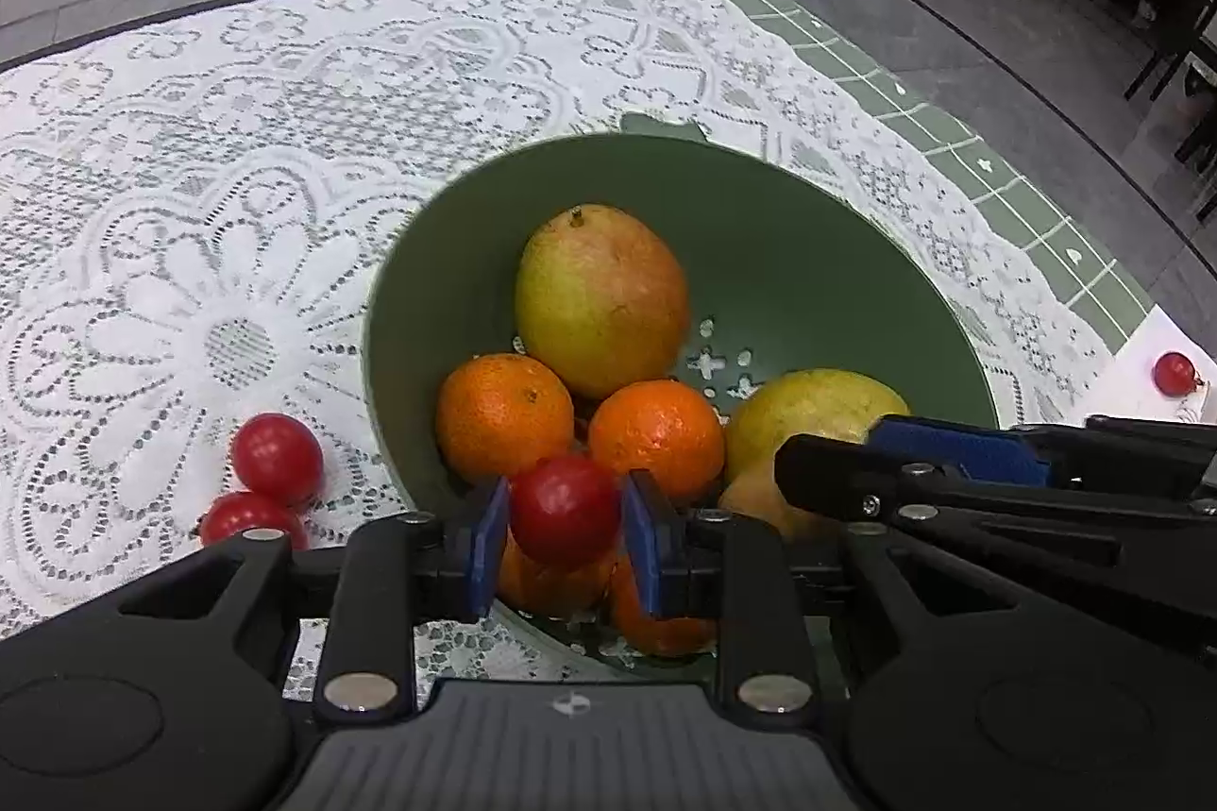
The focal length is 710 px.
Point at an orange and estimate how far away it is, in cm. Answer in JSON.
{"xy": [663, 429], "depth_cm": 22.4}
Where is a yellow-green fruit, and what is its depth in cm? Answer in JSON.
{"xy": [600, 292], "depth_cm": 23.2}
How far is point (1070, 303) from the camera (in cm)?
38.6
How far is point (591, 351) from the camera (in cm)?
23.5
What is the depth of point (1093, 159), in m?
1.569
